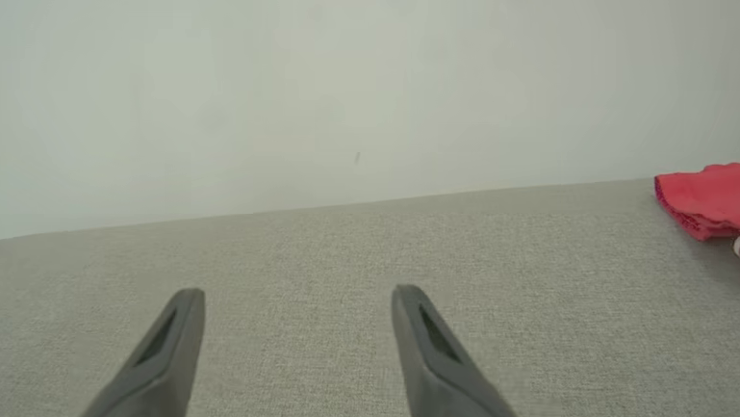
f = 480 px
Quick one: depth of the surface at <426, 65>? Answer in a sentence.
The camera is 56.3 centimeters from the surface at <426, 65>.
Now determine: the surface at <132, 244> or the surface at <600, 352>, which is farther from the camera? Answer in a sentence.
The surface at <132, 244> is farther.
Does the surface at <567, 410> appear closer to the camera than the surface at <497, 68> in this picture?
yes
